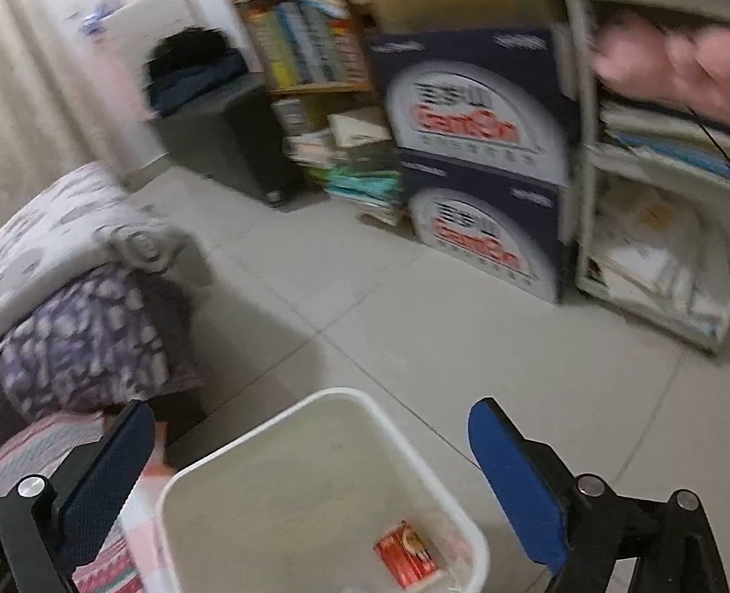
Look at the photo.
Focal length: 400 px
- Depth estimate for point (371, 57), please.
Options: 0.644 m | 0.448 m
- 0.644 m
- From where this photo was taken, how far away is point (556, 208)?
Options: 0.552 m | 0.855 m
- 0.552 m
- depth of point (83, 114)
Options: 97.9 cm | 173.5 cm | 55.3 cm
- 173.5 cm
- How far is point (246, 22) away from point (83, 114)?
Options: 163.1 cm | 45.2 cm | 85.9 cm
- 163.1 cm
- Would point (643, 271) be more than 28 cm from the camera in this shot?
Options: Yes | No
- Yes
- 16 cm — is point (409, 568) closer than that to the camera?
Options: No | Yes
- No
